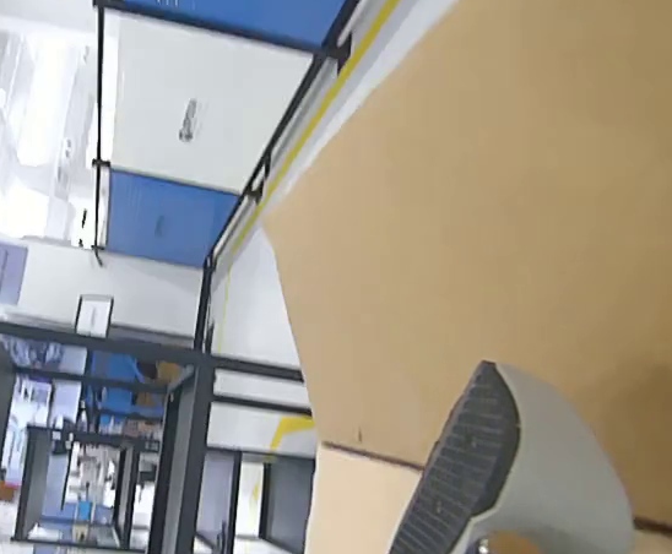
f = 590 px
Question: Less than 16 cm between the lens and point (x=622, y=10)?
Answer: yes

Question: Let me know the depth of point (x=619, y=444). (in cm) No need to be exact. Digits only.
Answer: 14

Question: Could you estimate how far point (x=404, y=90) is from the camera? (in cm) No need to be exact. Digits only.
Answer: 19

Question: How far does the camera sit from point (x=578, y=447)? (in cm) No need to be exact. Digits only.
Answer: 9

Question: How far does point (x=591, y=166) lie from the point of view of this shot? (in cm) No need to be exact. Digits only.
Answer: 14

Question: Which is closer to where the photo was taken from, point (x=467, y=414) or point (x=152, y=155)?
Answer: point (x=467, y=414)

